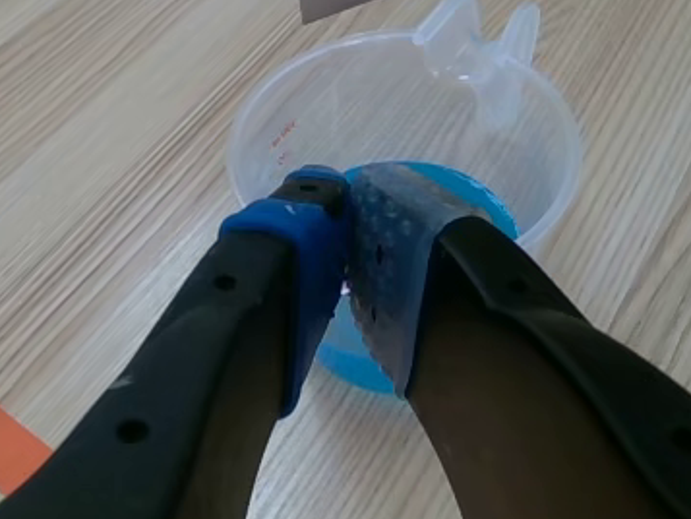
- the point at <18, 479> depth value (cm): 24.4
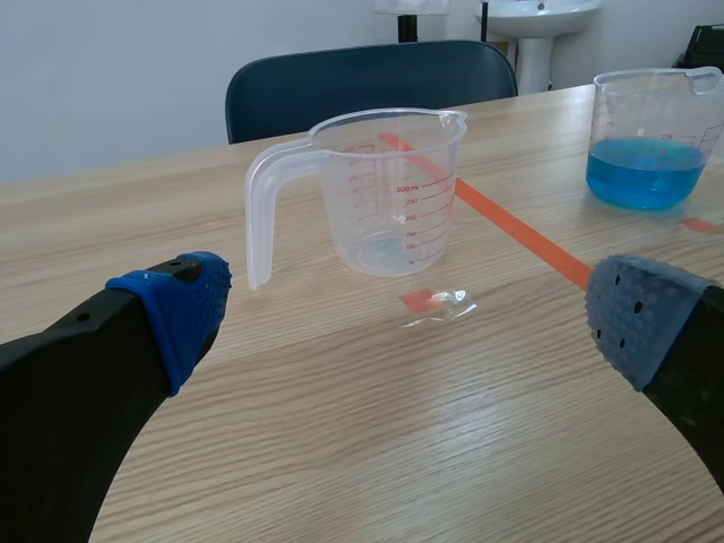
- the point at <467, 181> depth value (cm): 40.7
